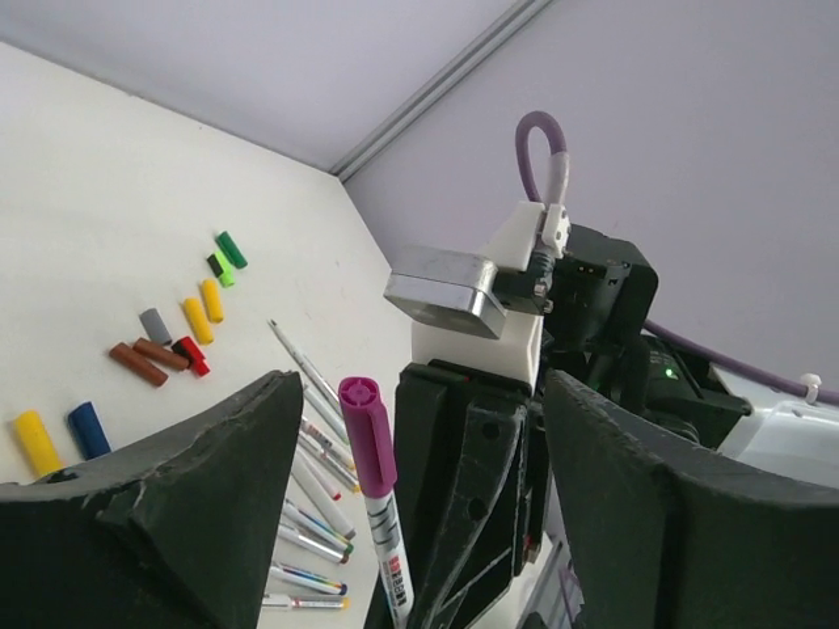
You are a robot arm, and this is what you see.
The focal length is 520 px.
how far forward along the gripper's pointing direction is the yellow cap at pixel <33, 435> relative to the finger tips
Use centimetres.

Roughly 4.6 cm.

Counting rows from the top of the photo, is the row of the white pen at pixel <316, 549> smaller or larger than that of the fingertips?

The row number is larger for the white pen at pixel <316, 549>.

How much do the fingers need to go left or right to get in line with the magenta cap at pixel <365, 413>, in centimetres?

Roughly 1.5 cm to the left.

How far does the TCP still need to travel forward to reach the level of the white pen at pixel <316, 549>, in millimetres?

Around 35 mm forward.

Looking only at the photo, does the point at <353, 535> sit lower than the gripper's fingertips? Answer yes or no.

Yes.

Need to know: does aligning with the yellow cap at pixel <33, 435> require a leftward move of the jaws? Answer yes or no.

yes

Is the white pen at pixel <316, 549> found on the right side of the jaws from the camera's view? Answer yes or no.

no

